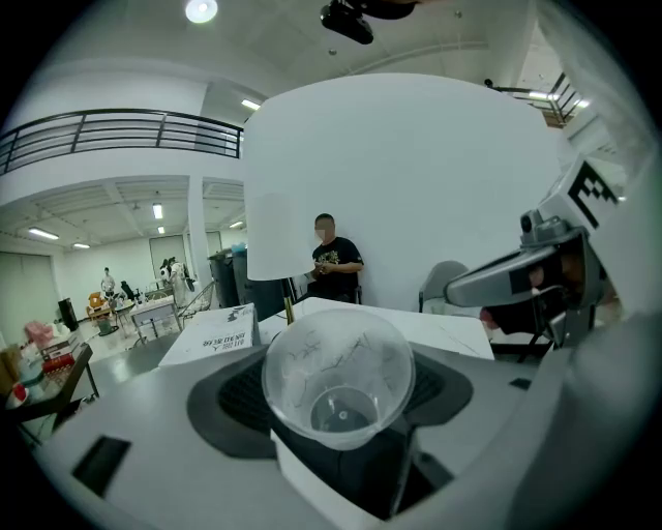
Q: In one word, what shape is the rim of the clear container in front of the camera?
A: Round
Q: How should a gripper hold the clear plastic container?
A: Gently, without squeezing too hard
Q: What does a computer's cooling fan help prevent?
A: Overheating
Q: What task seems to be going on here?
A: Handling a clear plastic cup
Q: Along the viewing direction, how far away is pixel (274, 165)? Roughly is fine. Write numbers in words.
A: One hundred ninety-three centimetres
